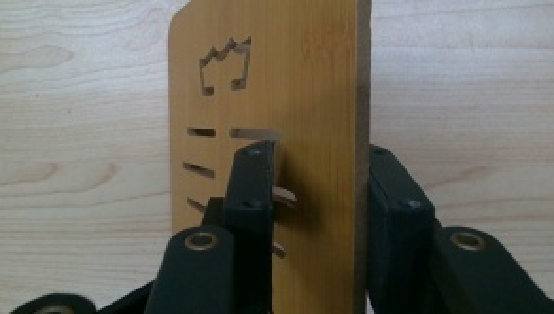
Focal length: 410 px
The camera is separated from point (34, 139) by 8 inches.
The z-distance from the camera to point (61, 250) is 9 inches.
In camera coordinates, point (469, 53) has a depth of 7 inches.
Point (110, 10) appears at a camera distance of 8 inches.
Along the camera's viewing axis, point (112, 248) is 8 inches out.
